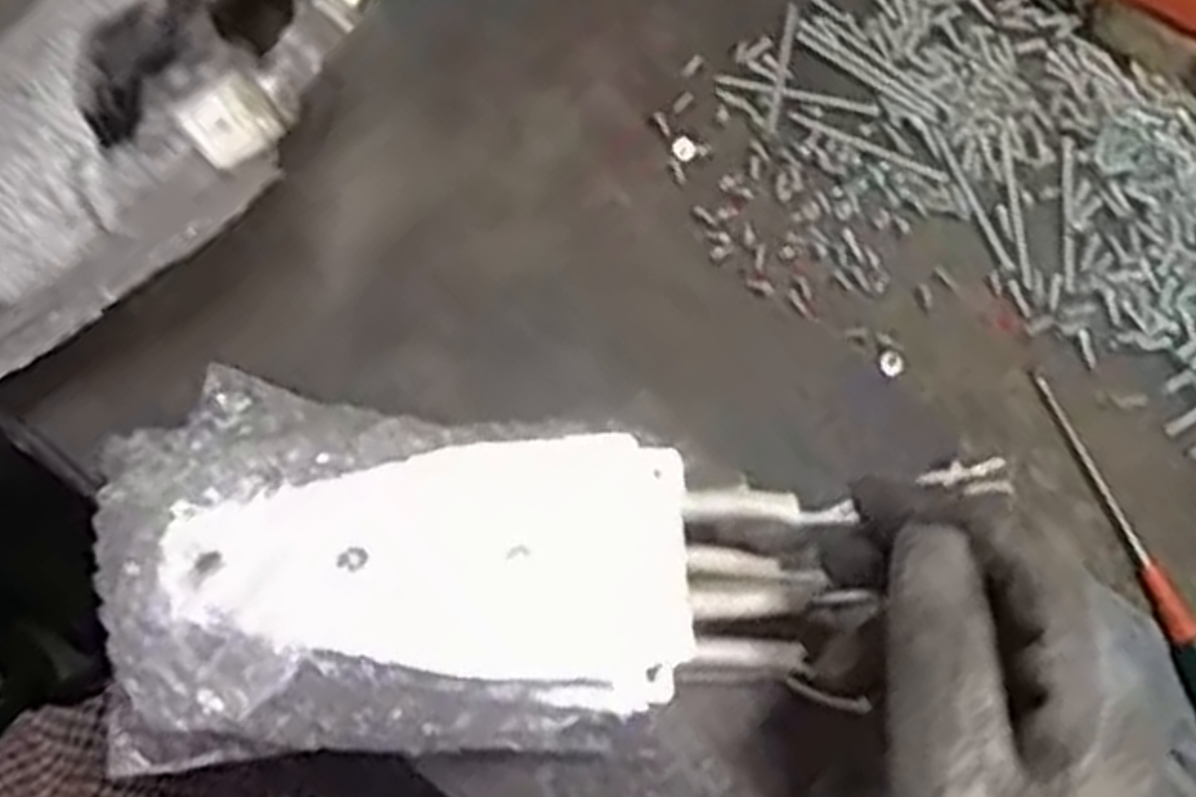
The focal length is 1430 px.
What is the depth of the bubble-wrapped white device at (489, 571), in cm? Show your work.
Edges: (108, 687), (802, 649)
Real size: about 19.9 cm
Size in pixels = sqrt((802 - 108)^2 + (687 - 649)^2) = 695 px
Depth = focal length * real size / size in pixels = 1430 * 19.9 / 695 = 40.9 cm
